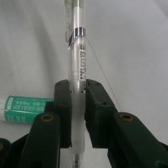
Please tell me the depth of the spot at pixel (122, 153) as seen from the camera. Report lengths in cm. 6.3 cm
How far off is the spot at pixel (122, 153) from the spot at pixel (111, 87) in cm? 11.9 cm
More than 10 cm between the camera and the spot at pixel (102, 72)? Yes
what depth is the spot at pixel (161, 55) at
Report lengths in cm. 20.2 cm
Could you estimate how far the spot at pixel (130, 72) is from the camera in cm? 18.9 cm
